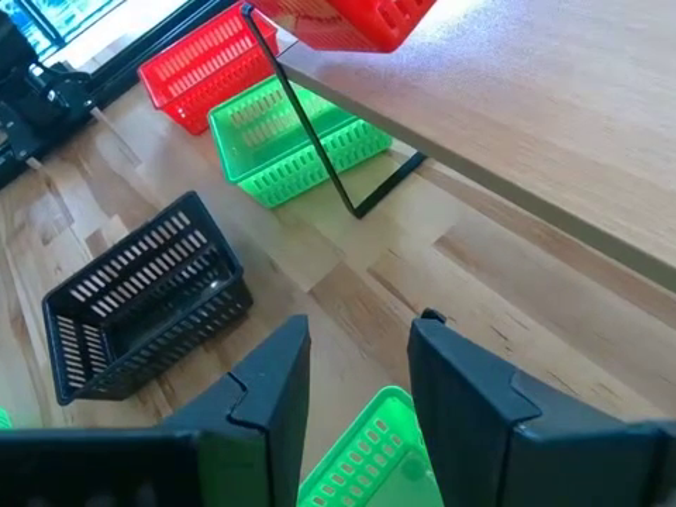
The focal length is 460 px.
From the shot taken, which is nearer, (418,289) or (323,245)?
(418,289)

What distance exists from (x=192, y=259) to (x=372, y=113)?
24.5cm

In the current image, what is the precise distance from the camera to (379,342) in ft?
1.03

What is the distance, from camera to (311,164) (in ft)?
1.27

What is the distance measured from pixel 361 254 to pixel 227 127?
0.628ft

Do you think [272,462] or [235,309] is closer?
[272,462]

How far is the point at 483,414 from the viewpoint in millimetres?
69

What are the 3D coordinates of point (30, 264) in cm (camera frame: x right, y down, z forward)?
(-33.8, 1.2, 48.4)

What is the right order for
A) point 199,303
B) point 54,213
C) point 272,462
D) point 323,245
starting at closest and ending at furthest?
point 272,462, point 199,303, point 323,245, point 54,213

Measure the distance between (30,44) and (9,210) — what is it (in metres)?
0.21

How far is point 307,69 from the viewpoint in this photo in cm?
25.6

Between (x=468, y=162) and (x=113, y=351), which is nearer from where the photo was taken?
(x=468, y=162)

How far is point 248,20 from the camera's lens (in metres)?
0.25

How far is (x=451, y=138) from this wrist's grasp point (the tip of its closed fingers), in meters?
0.12

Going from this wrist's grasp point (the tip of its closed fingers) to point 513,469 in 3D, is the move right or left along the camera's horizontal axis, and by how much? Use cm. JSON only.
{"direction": "right", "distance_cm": 1.8}

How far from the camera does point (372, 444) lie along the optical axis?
24.1 cm

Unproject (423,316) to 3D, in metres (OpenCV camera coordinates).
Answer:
(0.058, 0.043, 0.314)

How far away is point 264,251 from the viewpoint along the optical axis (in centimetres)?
39.0

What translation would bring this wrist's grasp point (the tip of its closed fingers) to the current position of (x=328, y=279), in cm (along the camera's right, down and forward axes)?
(-1.3, 0.1, 24.5)

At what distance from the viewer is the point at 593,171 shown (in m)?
0.16

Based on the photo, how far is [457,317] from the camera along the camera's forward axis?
0.31 m

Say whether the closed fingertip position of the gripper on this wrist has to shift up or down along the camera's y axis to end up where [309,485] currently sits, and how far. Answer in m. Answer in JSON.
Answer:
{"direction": "down", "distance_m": 0.094}

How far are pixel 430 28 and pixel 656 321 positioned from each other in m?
0.21

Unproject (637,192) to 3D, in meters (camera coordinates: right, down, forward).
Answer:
(0.099, -0.020, 0.155)

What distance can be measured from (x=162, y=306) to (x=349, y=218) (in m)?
0.18

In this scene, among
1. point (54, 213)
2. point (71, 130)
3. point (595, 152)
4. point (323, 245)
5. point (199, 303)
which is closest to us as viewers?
point (595, 152)

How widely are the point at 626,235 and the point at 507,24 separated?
129 millimetres
